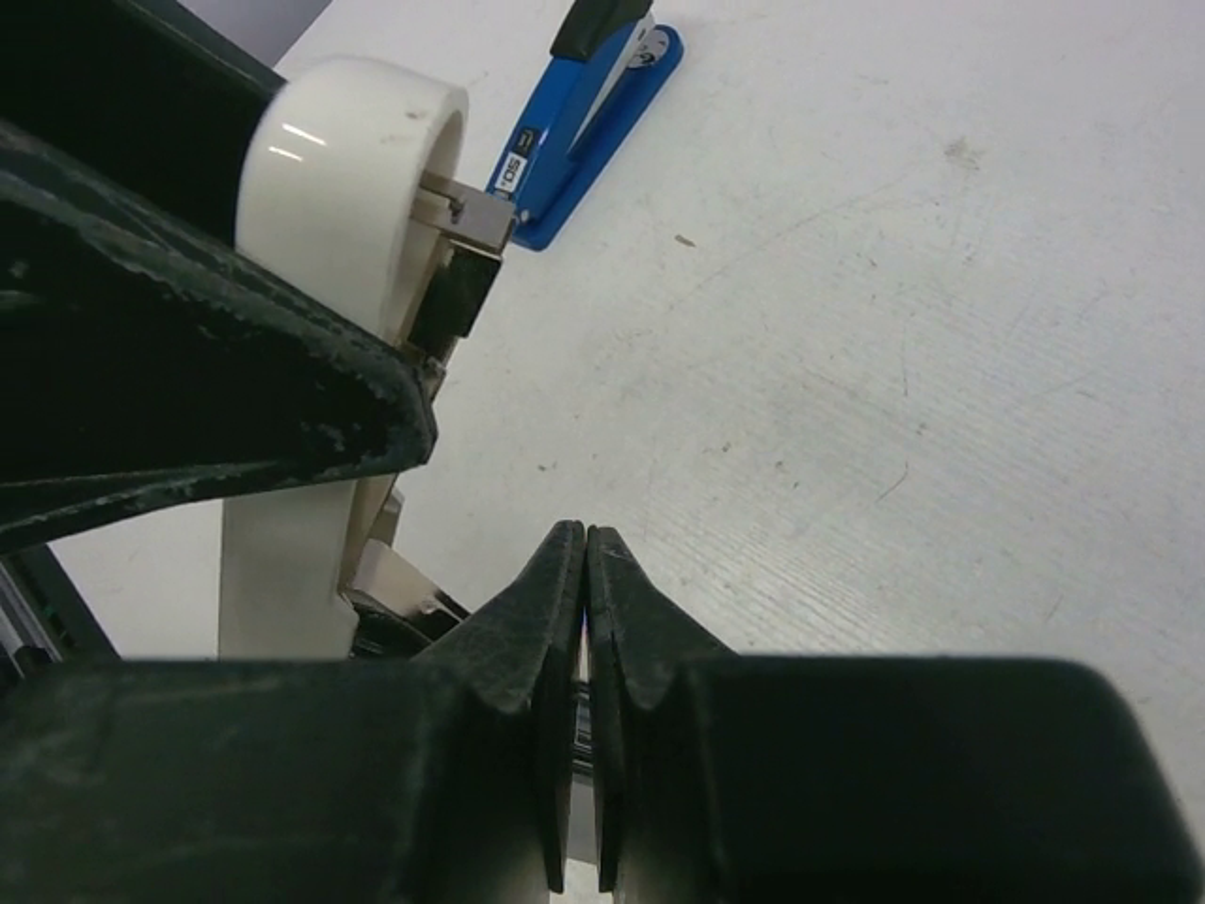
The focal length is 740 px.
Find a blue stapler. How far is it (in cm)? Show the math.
Location: (612, 55)
Edges: (537, 88), (618, 146)
Apparent size = √((618 − 537)² + (146 − 88)²) = 100 px
Real size ≈ 5.3 cm
Distance from the camera = focal length × real size ÷ apparent size = 740 × 5.3 ÷ 100 = 39.2 cm
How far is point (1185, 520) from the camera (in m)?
0.249
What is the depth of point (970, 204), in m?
0.320
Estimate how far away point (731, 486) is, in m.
0.308
